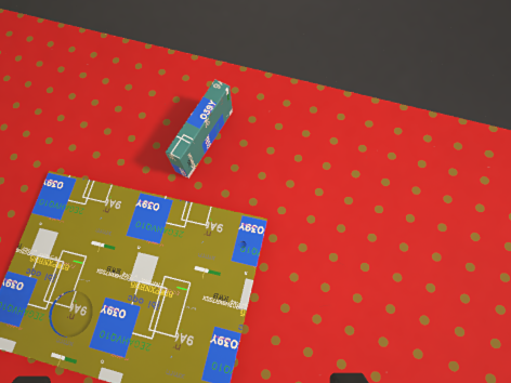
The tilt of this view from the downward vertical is 20 deg.
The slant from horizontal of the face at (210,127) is 90 deg.
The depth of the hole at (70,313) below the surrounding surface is 0.4 cm.
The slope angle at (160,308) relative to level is 0 deg.
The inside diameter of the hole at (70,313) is 3.7 cm.
